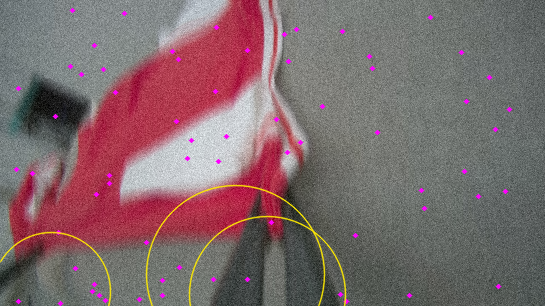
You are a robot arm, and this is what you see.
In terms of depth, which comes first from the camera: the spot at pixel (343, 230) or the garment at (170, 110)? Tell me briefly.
The spot at pixel (343, 230) is nearer.
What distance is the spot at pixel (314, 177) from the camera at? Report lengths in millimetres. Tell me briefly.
The depth is 111 mm.
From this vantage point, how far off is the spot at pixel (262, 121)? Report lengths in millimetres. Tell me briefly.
I'd say 118 mm.
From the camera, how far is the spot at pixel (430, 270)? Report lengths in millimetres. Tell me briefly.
That's 77 mm.
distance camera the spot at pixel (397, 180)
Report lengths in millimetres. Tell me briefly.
It's 91 mm away.
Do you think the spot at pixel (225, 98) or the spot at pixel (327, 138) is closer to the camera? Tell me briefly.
The nearer one is the spot at pixel (327, 138).
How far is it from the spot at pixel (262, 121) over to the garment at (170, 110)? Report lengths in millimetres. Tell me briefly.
They're about 127 mm apart.
